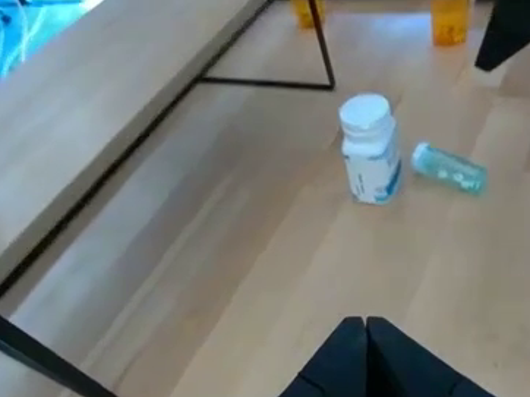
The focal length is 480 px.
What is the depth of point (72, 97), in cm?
36.1
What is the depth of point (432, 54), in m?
0.54
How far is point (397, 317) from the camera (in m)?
0.35
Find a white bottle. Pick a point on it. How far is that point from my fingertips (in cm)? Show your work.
Where the fingertips would meet: pixel (361, 346), depth ≈ 11.0 cm
White bottle: pixel (369, 126), depth ≈ 35.9 cm
Forward = object depth - fingertip depth = 35.9 - 11.0 = 24.9 cm
Right of the fingertips ≈ 2.9 cm
Down from the fingertips ≈ -12.3 cm
Distance = sqrt(forward^2 + right^2 + down^2) = sqrt(24.9^2 + 2.9^2 + (-12.3)^2) = 27.9 cm
